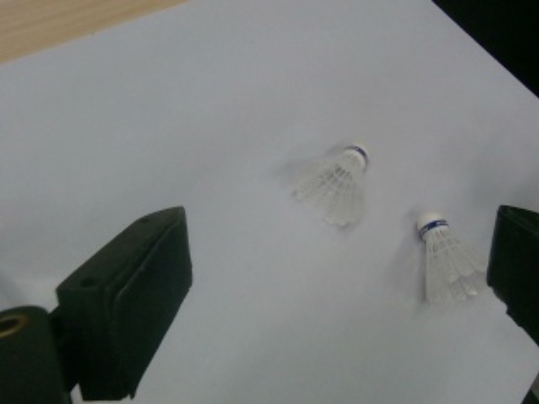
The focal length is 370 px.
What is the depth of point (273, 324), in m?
0.283
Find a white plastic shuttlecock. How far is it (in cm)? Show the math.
Pixel: (329, 189)
Edges: (300, 180), (362, 186)
Size in the image = √((362 - 300)² + (186 - 180)²) = 62 px
Real size ≈ 6.1 cm
Distance from the camera = focal length · real size / size in the image = 370 · 6.1 / 62 = 36.4 cm
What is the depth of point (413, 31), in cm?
46.0
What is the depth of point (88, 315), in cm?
6.0
